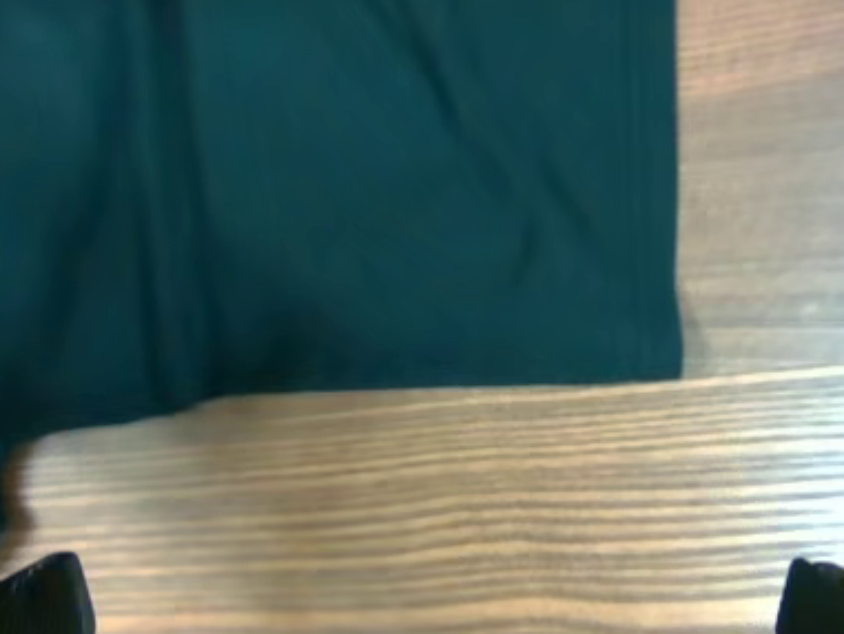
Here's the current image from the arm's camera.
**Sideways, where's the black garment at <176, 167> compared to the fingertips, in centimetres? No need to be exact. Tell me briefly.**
That's 13 centimeters left.

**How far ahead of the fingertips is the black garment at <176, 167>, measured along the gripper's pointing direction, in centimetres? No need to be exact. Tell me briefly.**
27 centimeters along the approach axis.

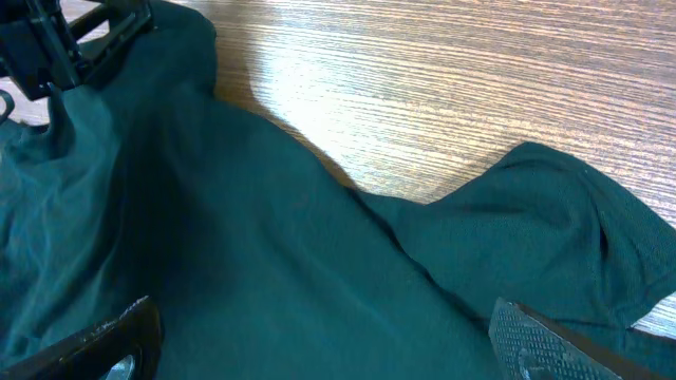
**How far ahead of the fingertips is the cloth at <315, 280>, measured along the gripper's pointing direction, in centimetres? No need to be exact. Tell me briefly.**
11 centimeters along the approach axis.

